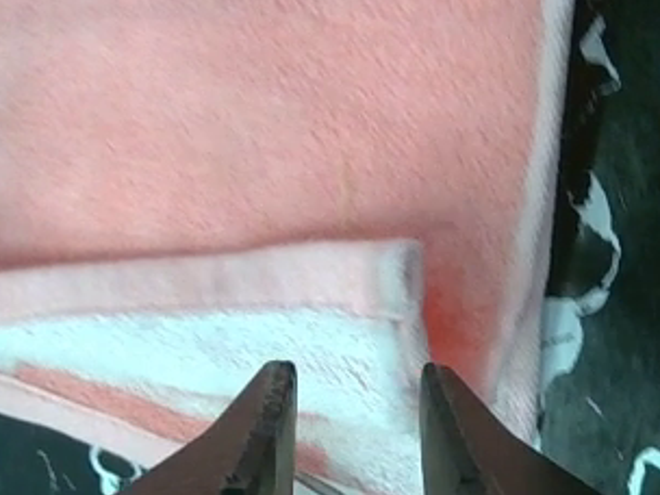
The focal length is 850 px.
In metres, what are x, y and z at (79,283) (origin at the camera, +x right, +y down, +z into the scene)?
(-0.071, 0.010, 0.246)

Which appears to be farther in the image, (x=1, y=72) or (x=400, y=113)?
(x=1, y=72)

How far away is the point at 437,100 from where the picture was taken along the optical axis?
185 mm

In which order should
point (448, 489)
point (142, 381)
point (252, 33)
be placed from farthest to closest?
point (142, 381) → point (252, 33) → point (448, 489)

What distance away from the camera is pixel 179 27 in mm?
222

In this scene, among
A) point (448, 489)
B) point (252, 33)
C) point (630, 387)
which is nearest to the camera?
point (448, 489)

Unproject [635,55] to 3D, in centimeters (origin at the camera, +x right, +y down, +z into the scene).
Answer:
(6.2, -3.9, 17.0)

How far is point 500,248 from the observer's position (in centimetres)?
18.2

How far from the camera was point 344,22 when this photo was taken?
194 millimetres

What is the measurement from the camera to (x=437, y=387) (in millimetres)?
129

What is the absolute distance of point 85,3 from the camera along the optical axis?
0.785 ft

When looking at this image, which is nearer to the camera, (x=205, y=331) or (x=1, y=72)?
(x=205, y=331)

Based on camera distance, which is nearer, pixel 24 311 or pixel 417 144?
pixel 417 144

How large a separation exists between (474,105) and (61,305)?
13.6 centimetres

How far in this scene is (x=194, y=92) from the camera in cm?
22.2

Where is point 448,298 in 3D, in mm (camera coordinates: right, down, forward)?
(27, 12, 190)

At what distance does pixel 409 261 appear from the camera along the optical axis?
18.2cm

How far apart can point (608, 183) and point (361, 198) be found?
56mm

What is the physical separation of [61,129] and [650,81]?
0.542 feet

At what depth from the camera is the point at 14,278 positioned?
0.856ft

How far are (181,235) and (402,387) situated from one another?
0.256 ft

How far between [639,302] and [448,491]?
96mm

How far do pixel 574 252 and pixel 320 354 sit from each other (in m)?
0.063
